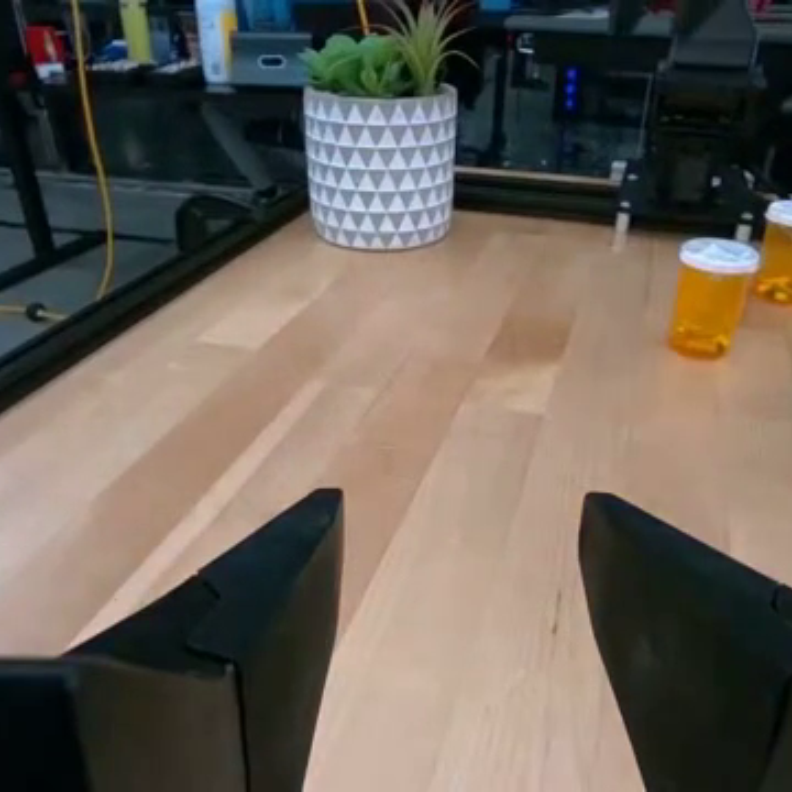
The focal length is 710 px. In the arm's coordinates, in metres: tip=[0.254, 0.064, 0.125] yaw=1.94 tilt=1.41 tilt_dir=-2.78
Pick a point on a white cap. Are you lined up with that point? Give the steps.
White cap: at (720, 256)
Going straight down, the gripper lands: below the image
Gap right in the image ≈ 0.187 m
Gap up in the image ≈ 0.339 m
Image right, in the arm's axes = (cos(yaw), sin(yaw)) = (cos(1.94), sin(1.94)) = (-0.361, 0.933)
Image up, in the arm's axes = (-sin(yaw), cos(yaw)) = (-0.933, -0.361)
Move = gap right × image right + gap up × image up = 0.187 × (-0.361, 0.933) + 0.339 × (-0.933, -0.361) = (-0.384, 0.052) m
New position = tip + move = (0.254, 0.064) + (-0.384, 0.052) = (-0.130, 0.116) m
Distance to move = √((-0.384)² + 0.052²) = 0.388 m
Lined up (within 0.02 m)? 0.388 ≥ 0.02, so no
